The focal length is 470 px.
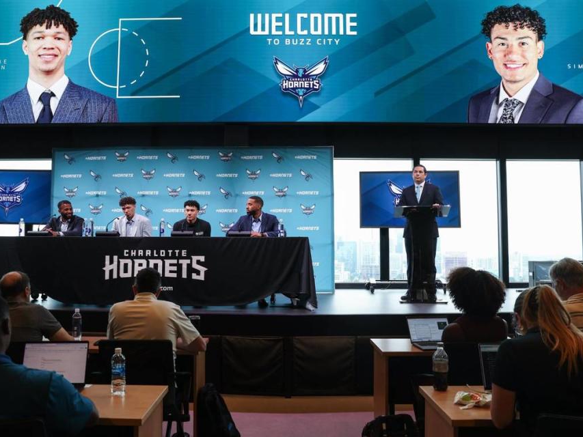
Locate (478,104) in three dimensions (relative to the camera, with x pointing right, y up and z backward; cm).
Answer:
(275, 168, -705)

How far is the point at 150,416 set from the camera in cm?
205

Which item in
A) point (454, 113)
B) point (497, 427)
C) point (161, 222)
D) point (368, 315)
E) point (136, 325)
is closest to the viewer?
point (497, 427)

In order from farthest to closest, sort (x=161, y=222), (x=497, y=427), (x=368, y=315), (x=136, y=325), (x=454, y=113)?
(x=454, y=113), (x=161, y=222), (x=368, y=315), (x=136, y=325), (x=497, y=427)

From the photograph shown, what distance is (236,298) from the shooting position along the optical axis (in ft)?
15.4

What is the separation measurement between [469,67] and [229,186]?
13.0 feet

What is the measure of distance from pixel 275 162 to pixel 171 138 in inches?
72.9

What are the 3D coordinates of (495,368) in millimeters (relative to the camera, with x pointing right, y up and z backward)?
(748, -549, -1748)

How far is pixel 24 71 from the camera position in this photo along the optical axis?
7225mm

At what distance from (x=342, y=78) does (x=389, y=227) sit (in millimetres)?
2320

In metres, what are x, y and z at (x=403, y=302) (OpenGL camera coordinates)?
(1.31, -0.98, -5.56)

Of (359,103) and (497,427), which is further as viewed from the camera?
(359,103)

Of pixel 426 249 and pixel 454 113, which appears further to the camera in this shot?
pixel 454 113

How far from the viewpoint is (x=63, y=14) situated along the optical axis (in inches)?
282

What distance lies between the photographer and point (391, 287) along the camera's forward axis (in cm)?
746

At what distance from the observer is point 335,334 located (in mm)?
4442

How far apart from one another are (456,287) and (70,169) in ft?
21.1

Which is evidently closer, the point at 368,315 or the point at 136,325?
the point at 136,325

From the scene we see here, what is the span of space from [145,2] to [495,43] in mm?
5289

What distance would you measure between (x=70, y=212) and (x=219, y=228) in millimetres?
2075

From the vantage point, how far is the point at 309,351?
4227 mm

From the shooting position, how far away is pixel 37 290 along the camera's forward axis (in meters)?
4.72

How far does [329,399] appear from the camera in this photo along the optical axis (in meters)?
4.13
